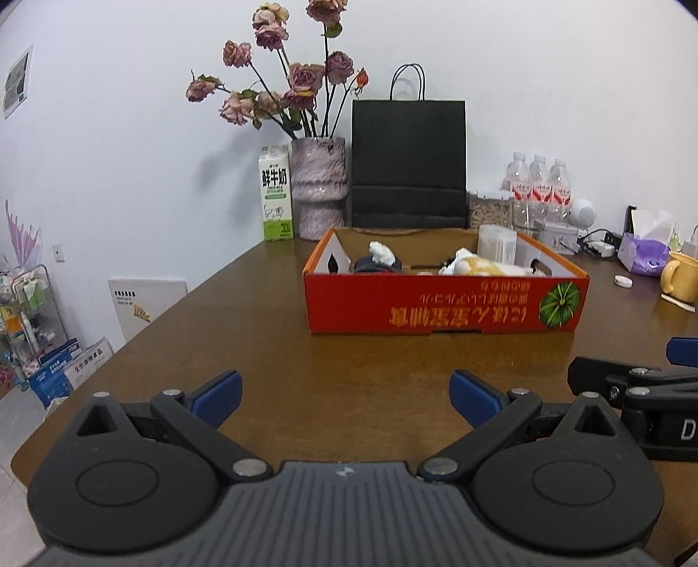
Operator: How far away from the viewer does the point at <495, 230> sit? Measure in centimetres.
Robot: 47.4
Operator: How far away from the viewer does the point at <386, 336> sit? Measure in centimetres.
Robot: 35.4
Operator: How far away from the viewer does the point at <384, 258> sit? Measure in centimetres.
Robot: 46.6
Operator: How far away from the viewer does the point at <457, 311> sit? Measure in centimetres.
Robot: 33.4
